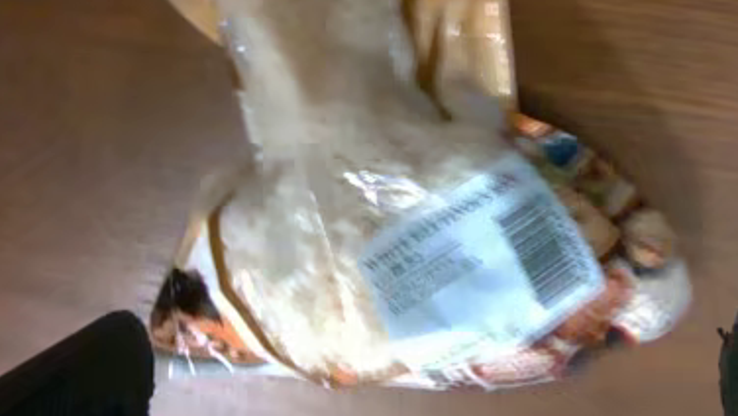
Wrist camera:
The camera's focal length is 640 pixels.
Aligning the TCP with the pack located at [375, 161] requires a shift to the left.
For the fingertips to be even with the pack located at [375, 161], the arm must advance 5.0 centimetres.
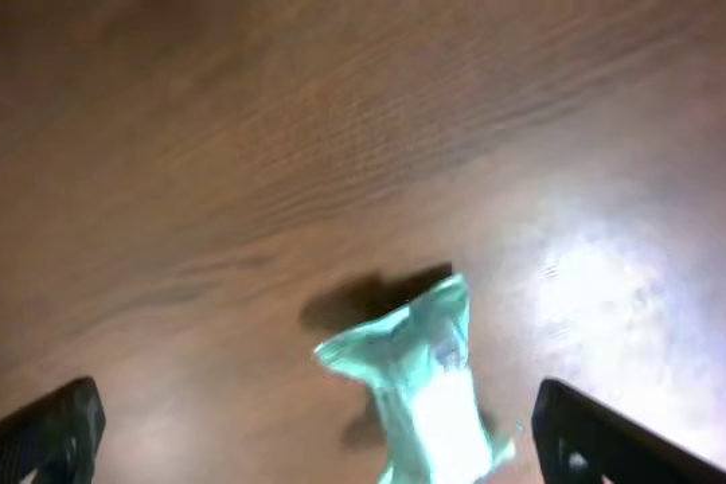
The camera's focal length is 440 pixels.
Aligning the TCP with the teal packet located at [414, 383] requires a shift to the right.
For the fingertips to be even with the teal packet located at [414, 383], the arm must advance 8.8 centimetres.
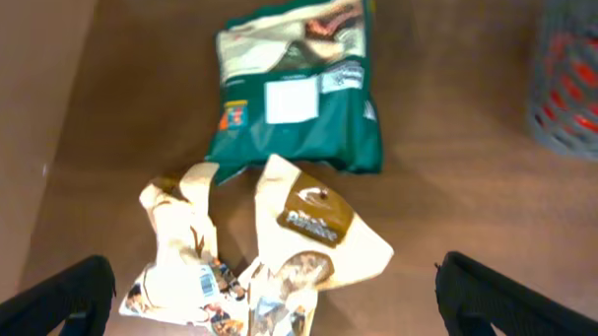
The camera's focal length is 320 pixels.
Aligning the TCP with the cream snack pack located at [306, 239] requires a shift to the right.
For the fingertips to be even with the cream snack pack located at [306, 239], the arm must advance 16.8 centimetres.
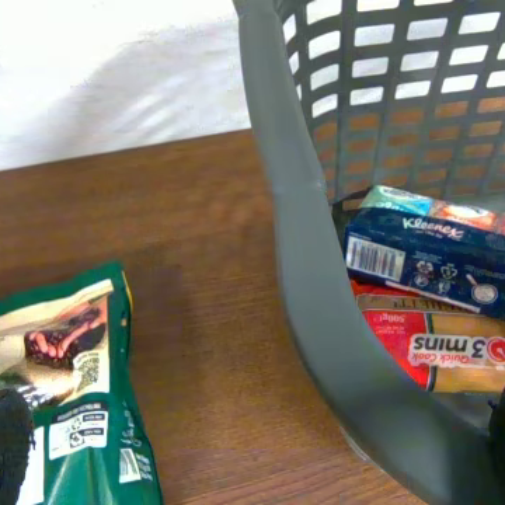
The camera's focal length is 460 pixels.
Aligning the TCP with the noodle pack located at [481, 349] requires a shift to the right.
For the fingertips to be even with the noodle pack located at [481, 349], the arm must advance 19.4 centimetres.
